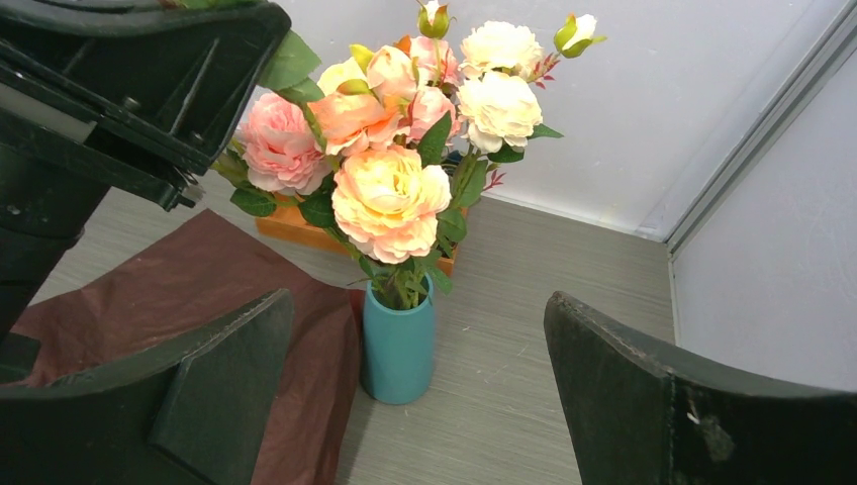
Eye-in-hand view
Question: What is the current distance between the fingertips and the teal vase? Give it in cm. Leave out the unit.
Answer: 40

